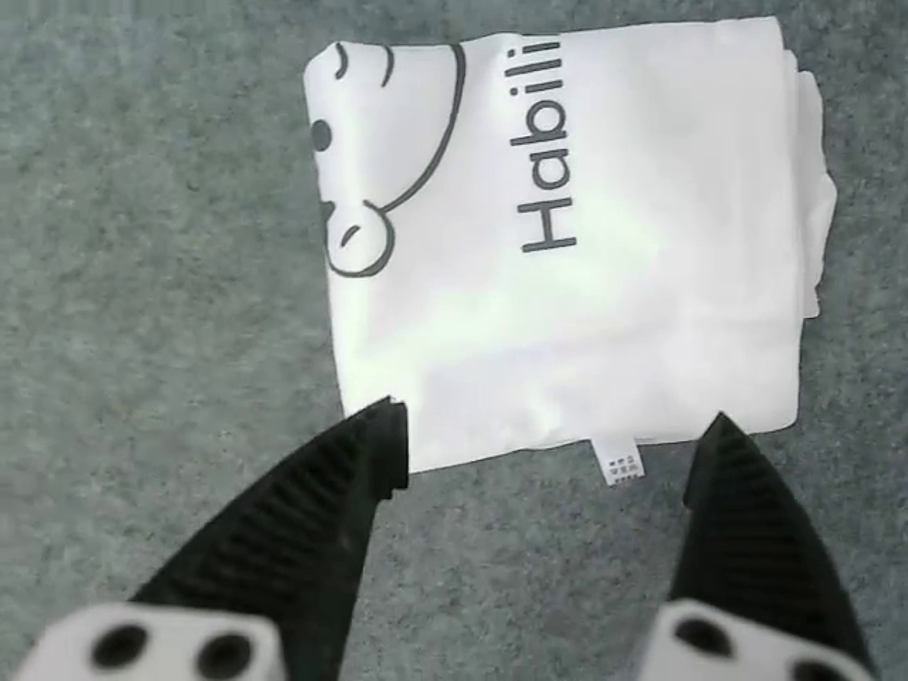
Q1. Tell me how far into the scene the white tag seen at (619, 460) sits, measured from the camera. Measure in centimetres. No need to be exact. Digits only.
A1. 23

